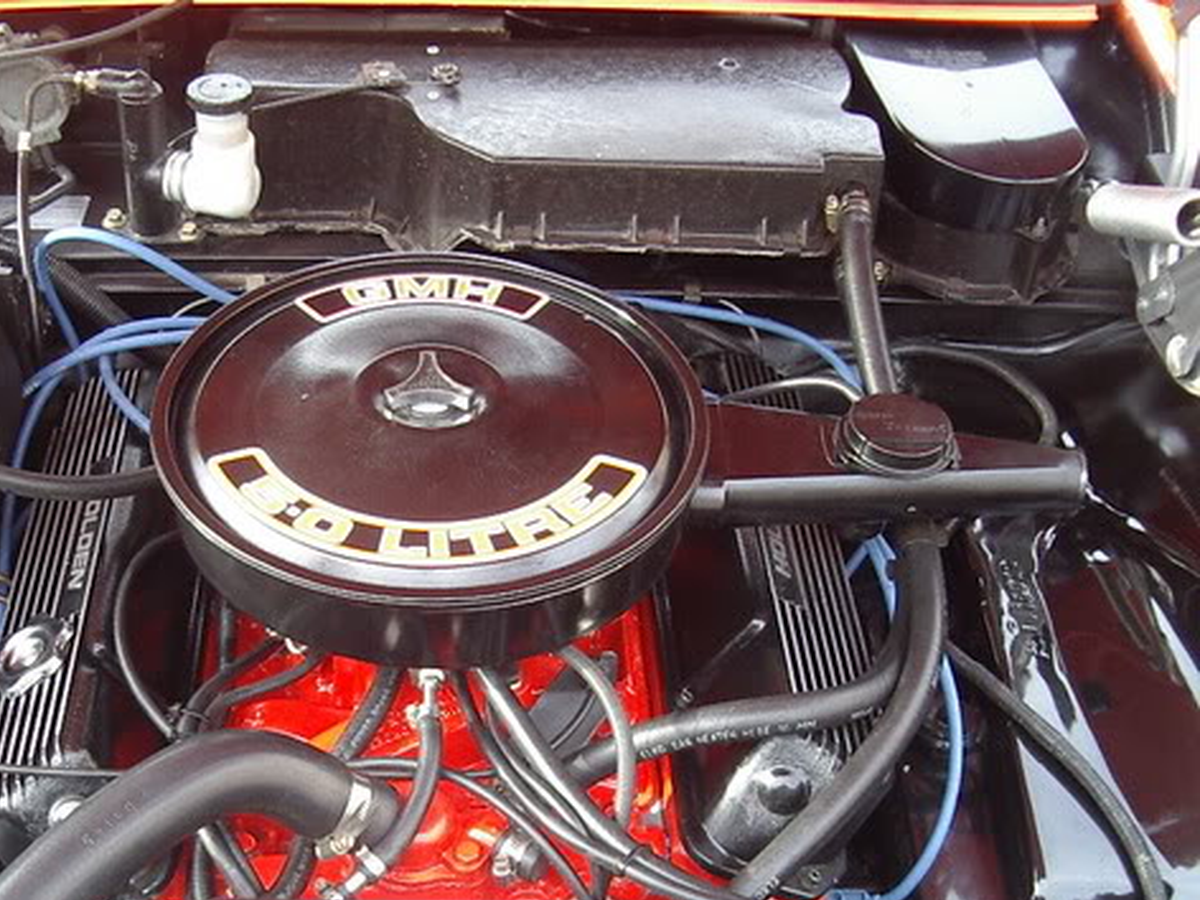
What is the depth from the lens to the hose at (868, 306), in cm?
137.5
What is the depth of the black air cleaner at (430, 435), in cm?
115.2
